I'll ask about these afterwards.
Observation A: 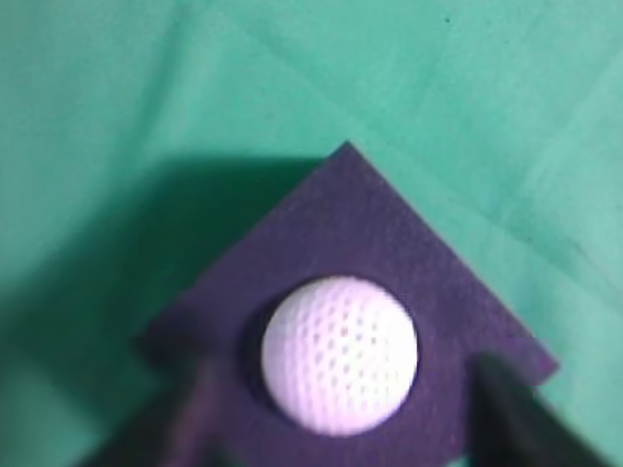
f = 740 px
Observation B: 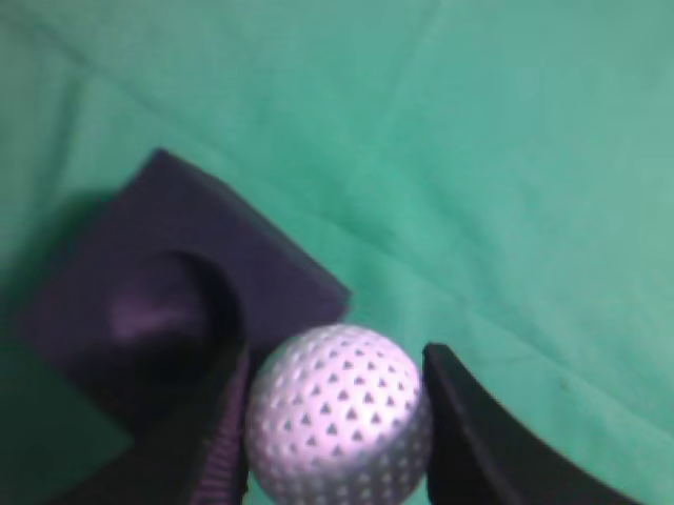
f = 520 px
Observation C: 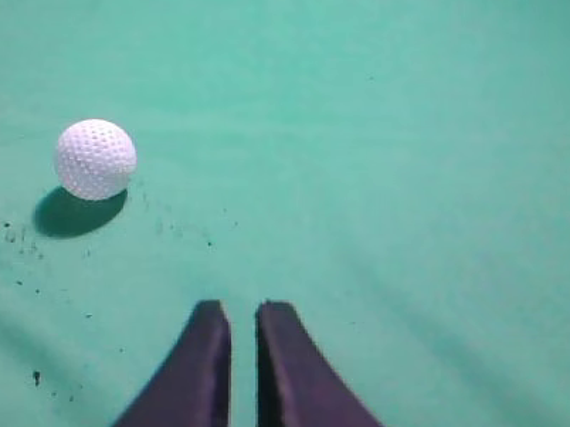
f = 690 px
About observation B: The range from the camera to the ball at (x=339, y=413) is 3.7 inches.
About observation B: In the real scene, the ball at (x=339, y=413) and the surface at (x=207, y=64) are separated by 8.4 inches, point to point.
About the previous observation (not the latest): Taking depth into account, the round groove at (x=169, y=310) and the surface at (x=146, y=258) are 0.8 inches apart.
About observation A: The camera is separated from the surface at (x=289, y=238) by 7.7 inches.
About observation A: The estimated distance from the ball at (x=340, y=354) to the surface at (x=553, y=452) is 3.9 inches.
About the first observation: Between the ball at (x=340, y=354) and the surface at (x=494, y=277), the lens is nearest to the ball at (x=340, y=354).
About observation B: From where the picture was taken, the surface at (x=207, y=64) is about 10.2 inches away.
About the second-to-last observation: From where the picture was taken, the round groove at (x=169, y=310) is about 6.9 inches away.
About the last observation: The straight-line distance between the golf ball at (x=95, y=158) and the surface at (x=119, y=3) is 9.2 inches.
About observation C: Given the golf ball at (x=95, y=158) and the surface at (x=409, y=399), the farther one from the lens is the golf ball at (x=95, y=158).
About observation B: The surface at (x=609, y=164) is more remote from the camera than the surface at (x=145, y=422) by 3.3 inches.
